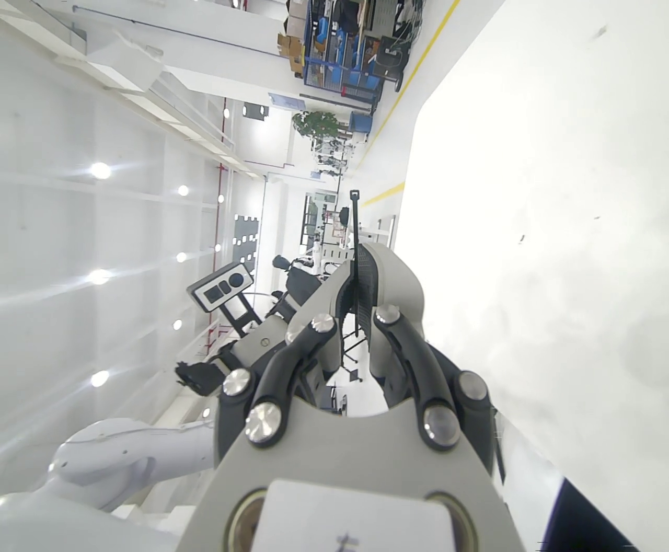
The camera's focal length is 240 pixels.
Q1. Does point 316,206 lie beyond 50 feet of the camera?
A1. Nope.

Q2. Determine whether point 471,435 is positioned farther from the camera than point 280,125.
A2. Nope.

Q3. Depth to point 576,430, please. Use feet.
A3. 0.7

Q4. By what amount is point 104,252 deeper than point 442,78 (feet)?
A4. 5.4

Q5. Less than 40 feet between the lens and point 251,140?
A5. Yep.

